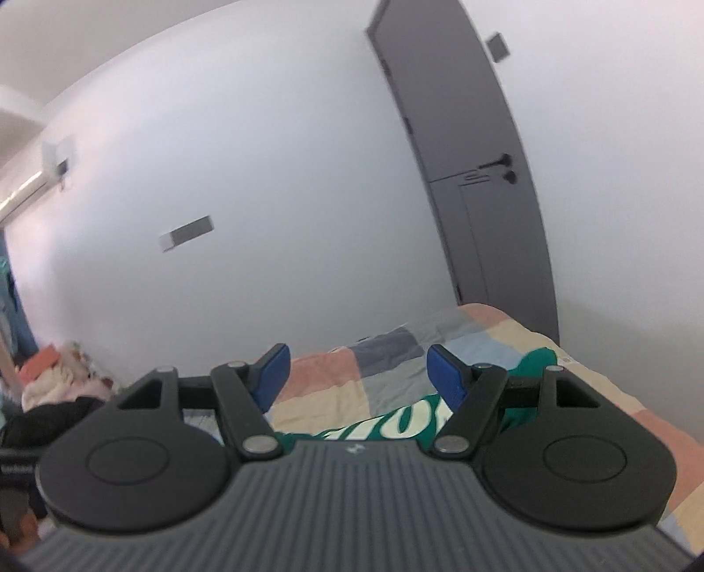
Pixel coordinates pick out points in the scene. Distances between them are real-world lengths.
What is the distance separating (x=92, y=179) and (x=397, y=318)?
214.5 cm

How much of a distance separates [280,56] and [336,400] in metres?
1.887

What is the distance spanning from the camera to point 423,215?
6.361 feet

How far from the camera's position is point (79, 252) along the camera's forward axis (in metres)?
1.581

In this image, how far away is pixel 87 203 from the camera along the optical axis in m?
1.546

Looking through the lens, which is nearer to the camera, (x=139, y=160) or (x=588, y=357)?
(x=588, y=357)

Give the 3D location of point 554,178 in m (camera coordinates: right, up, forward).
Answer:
(0.657, 0.329, 0.931)

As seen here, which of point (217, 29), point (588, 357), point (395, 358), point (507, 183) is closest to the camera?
point (395, 358)

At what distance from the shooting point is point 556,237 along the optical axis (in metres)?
1.027

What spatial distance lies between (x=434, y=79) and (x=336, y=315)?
1386 mm

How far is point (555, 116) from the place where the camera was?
811 millimetres

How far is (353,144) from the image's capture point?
5.922 feet

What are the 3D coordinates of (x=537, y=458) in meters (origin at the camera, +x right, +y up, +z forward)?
(0.034, -0.034, 0.050)

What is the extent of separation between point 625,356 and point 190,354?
2.167 m

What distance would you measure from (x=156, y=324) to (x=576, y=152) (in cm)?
221.3

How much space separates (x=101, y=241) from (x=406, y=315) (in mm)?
1977

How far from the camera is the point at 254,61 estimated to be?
5.255 ft

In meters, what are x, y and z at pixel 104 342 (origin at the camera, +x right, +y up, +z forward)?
(-1.660, -0.429, 1.691)

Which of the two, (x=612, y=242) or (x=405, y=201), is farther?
(x=405, y=201)

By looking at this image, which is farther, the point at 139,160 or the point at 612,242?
the point at 139,160

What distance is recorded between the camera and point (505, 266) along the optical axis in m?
1.427

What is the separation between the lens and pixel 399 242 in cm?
193.3

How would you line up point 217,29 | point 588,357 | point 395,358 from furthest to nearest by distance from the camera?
1. point 217,29
2. point 588,357
3. point 395,358
